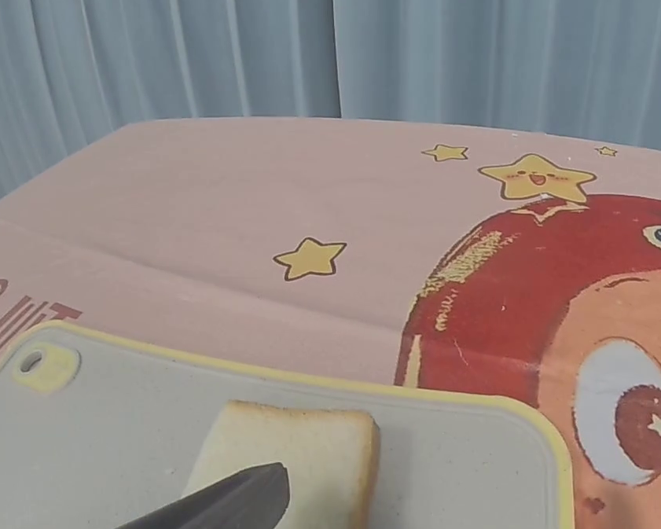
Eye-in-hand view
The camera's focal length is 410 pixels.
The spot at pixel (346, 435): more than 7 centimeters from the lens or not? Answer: yes
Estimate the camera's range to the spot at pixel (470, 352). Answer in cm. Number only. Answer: 14.9
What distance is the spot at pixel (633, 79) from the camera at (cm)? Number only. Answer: 59.7
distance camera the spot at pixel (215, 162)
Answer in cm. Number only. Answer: 36.5
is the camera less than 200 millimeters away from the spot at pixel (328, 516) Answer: yes
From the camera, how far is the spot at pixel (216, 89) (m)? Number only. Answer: 1.077
